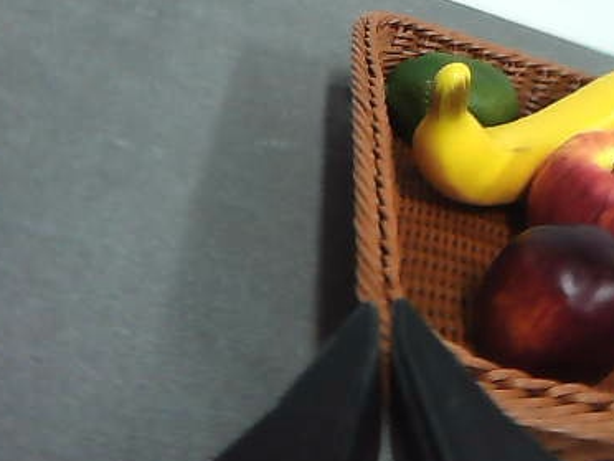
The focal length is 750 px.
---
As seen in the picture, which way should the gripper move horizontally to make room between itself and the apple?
left
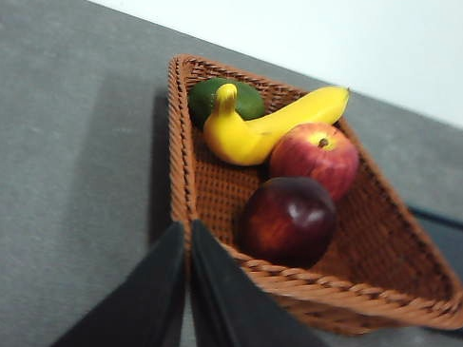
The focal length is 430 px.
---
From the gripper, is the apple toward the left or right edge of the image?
right
